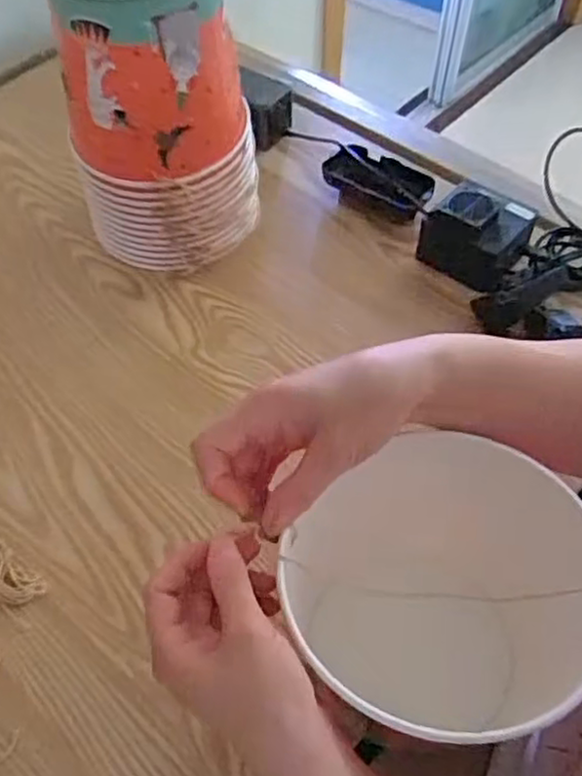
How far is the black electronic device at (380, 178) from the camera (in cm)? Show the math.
Opposite edges: (323, 162), (430, 198)
Actual size ≈ 11.2 cm
Size in the image = sqrt((430 - 323)^2 + (198 - 162)^2) = 113 px
Focal length ≈ 680 px
Distance from the camera = focal length * actual size / size in the image = 680 * 11.2 / 113 = 67.4 cm
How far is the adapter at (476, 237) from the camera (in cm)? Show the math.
Opposite edges: (427, 210), (519, 259)
Actual size ≈ 9.5 cm
Size in the image = sqrt((519 - 427)^2 + (259 - 210)^2) = 104 px
Distance from the camera = focal length * actual size / size in the image = 680 * 9.5 / 104 = 62.1 cm
